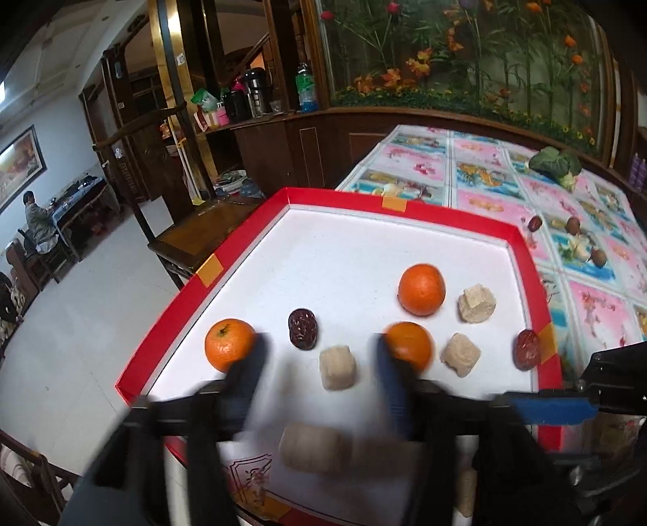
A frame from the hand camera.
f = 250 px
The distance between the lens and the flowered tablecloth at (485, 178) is 34.2 centimeters.
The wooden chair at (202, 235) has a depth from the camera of 83.4 centimeters.
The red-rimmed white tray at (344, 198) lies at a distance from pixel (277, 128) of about 131.3 centimeters.
